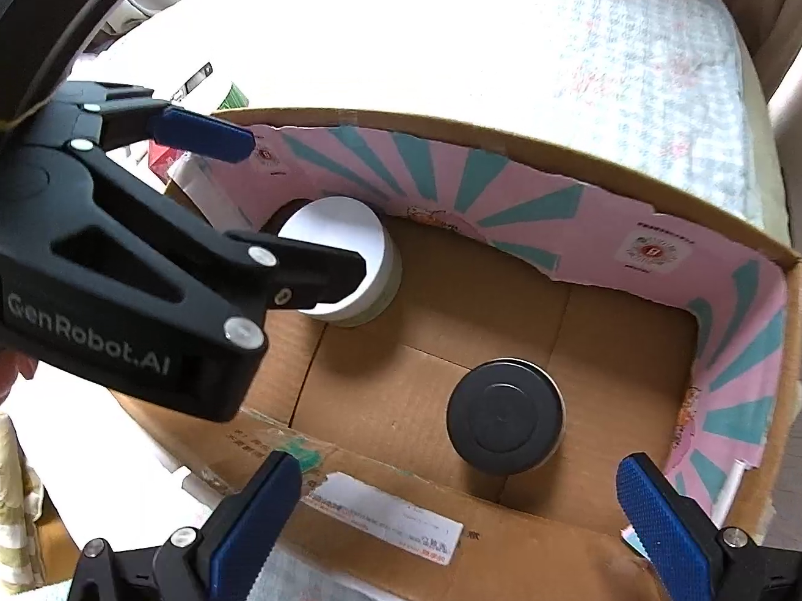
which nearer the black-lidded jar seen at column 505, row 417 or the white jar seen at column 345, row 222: black-lidded jar
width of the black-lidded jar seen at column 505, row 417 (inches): 2.1
